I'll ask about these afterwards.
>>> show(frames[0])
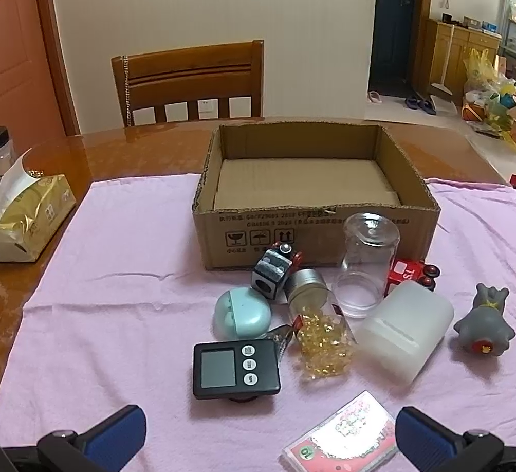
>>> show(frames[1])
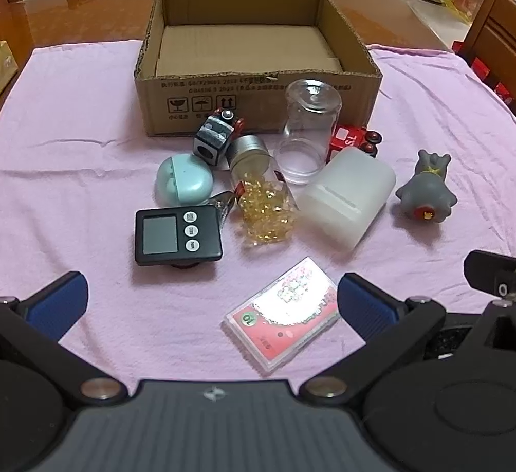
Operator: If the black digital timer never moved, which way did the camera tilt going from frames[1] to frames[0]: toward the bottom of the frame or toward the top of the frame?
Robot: Toward the top of the frame.
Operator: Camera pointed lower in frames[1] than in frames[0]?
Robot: Yes.
